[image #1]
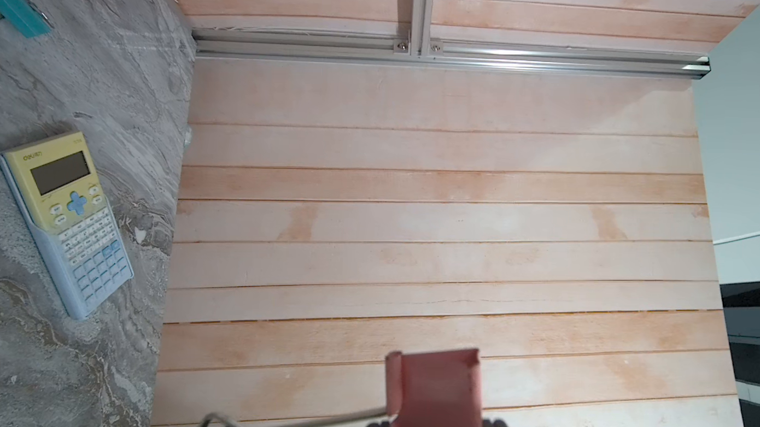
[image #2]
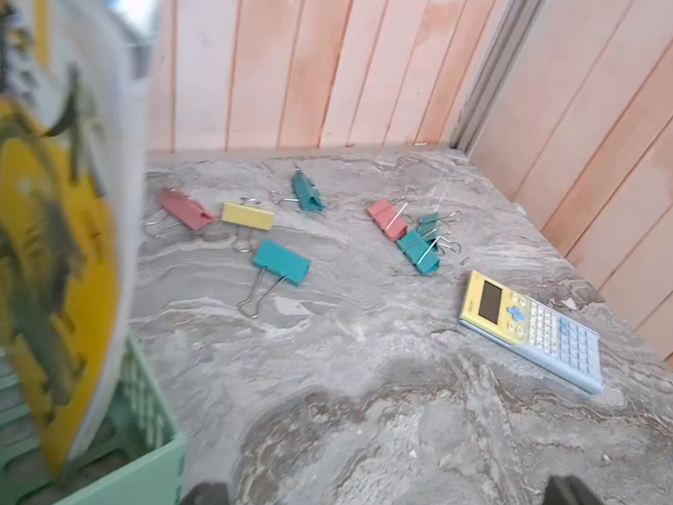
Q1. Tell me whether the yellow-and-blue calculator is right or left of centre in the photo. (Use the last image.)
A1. right

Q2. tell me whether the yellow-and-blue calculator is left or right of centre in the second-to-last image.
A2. left

